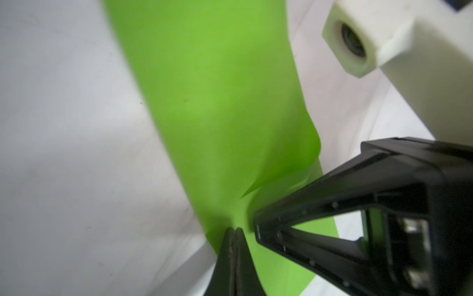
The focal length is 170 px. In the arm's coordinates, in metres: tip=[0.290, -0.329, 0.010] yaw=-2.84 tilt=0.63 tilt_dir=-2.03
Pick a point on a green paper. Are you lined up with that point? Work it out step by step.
Green paper: pixel (209, 54)
Going straight down, the gripper lands at: (228, 235)
Gap right in the image ≈ -0.013 m
Gap up in the image ≈ 0.093 m
Image right, in the arm's axes = (cos(yaw), sin(yaw)) = (cos(-2.84), sin(-2.84)) = (-0.955, -0.297)
Image up, in the arm's axes = (-sin(yaw), cos(yaw)) = (0.297, -0.955)
Move = gap right × image right + gap up × image up = -0.013 × (-0.955, -0.297) + 0.093 × (0.297, -0.955) = (0.040, -0.085) m
New position = tip + move = (0.290, -0.329) + (0.040, -0.085) = (0.330, -0.414) m
Distance to move = √(0.040² + (-0.085)²) = 0.094 m
Lined up (within 0.02 m)? 0.094 ≥ 0.02, so no
